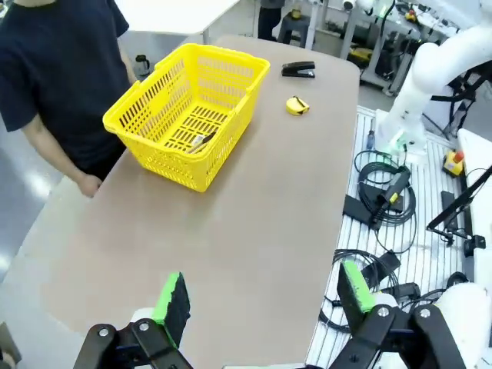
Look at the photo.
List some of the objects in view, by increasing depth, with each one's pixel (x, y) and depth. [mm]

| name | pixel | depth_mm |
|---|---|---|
| yellow plastic basket | [181, 123] | 774 |
| yellow tape measure | [295, 106] | 800 |
| black stapler | [304, 69] | 897 |
| black stool | [301, 24] | 2158 |

